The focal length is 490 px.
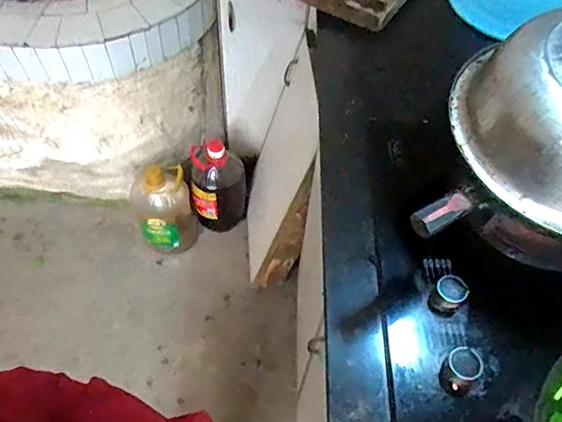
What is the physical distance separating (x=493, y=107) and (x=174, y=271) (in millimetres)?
1154

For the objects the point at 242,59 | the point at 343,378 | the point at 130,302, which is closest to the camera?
the point at 343,378

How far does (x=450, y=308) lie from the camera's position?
643 mm

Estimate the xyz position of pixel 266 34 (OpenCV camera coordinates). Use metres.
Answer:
(-0.038, -0.447, 1.250)

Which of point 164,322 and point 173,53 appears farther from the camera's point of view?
point 164,322

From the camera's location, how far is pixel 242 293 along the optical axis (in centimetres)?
147.8

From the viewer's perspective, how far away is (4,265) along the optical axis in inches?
57.86

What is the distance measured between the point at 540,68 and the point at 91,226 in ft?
4.557

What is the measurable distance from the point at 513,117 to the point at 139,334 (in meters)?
1.206

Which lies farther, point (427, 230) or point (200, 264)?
point (200, 264)

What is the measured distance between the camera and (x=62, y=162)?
138.3cm

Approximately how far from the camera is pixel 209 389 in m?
1.358

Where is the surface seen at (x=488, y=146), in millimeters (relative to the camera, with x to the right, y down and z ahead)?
(235, -73, 577)

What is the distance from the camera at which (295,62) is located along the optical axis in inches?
49.81

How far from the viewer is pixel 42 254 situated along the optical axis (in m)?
1.501

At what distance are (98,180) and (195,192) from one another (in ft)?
1.046

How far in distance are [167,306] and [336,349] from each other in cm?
94.2

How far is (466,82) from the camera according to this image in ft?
2.098

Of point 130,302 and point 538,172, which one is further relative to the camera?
point 130,302

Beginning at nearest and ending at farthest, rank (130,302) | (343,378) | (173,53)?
(343,378)
(173,53)
(130,302)

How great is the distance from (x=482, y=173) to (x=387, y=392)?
282mm

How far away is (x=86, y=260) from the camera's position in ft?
4.944

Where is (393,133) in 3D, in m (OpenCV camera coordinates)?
(0.186, -0.129, 0.835)
